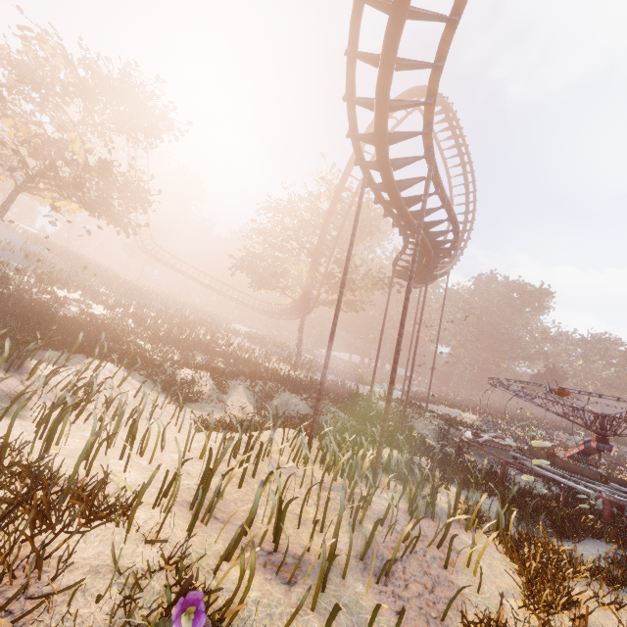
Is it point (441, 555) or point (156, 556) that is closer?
point (156, 556)

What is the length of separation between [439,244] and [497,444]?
47.5 feet

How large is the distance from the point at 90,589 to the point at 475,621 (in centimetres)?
558

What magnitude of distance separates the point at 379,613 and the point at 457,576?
2532 millimetres

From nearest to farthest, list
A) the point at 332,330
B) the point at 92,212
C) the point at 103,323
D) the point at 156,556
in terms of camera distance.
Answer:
the point at 156,556, the point at 332,330, the point at 103,323, the point at 92,212

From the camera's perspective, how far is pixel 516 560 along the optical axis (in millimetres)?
6488

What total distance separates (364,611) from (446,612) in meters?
1.44

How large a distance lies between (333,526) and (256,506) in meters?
2.48

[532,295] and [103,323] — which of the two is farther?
[532,295]

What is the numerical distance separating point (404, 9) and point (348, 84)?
2.35 metres

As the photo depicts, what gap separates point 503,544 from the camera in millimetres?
7277

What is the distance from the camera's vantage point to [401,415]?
23141 millimetres

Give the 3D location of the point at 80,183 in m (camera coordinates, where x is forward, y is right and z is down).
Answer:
(17.59, -13.06, -7.28)

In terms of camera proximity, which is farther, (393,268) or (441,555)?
(393,268)

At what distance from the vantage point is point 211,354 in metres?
22.6

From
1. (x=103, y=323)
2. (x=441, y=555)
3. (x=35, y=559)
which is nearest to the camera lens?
(x=35, y=559)

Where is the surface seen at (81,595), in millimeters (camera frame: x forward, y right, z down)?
(2891, -2136, 2597)

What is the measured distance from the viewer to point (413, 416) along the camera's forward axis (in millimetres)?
22828

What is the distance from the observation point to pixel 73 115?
171 ft

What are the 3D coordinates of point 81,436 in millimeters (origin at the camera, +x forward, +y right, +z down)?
(7484, -5531, 2935)

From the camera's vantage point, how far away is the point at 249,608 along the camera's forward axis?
3.62 metres

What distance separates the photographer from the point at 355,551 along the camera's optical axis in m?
5.38

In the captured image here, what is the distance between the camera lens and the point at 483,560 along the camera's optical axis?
21.6 ft
